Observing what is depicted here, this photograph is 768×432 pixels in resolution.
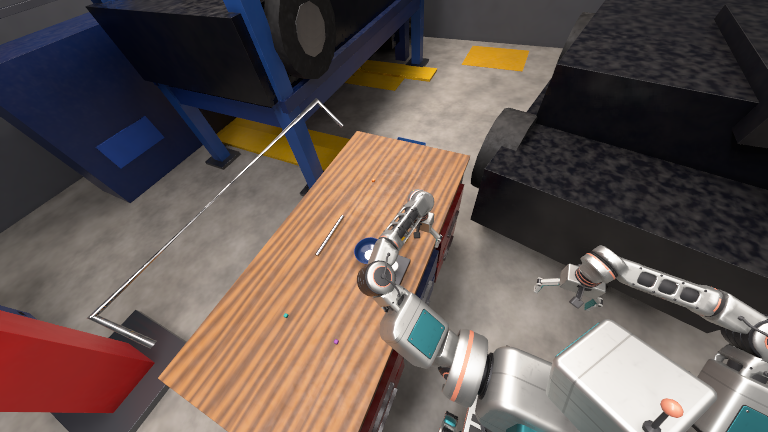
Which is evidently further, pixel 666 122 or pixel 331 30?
pixel 331 30

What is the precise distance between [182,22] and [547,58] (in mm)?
4621

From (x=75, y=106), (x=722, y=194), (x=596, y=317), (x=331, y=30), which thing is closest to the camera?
(x=722, y=194)

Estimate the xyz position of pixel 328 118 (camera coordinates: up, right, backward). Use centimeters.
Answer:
(132.9, -75.7, -366.9)

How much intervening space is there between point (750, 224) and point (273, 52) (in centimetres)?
280.3

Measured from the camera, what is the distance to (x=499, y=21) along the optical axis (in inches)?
170.68

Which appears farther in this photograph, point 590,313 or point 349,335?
point 590,313

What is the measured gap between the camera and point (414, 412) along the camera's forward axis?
166.4 cm

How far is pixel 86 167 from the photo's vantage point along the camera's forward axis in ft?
8.544

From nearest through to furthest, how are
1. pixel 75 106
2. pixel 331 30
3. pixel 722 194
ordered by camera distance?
1. pixel 722 194
2. pixel 331 30
3. pixel 75 106

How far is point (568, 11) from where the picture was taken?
3.905m

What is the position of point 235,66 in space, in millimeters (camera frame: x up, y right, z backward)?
(998, -992, -1797)

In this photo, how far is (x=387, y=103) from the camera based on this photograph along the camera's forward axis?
375.9 centimetres

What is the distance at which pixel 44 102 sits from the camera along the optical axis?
88.83 inches

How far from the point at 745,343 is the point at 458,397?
0.661 meters

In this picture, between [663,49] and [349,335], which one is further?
[663,49]

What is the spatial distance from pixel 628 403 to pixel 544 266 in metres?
1.908

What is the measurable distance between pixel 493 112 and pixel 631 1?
4.886ft

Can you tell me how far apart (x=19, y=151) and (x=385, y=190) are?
13.548 feet

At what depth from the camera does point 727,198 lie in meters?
1.409

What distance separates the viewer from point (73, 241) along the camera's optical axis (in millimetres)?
2755

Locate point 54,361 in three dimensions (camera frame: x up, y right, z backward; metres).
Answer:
(-0.760, -1.721, -1.405)

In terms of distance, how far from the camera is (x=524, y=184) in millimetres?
1592
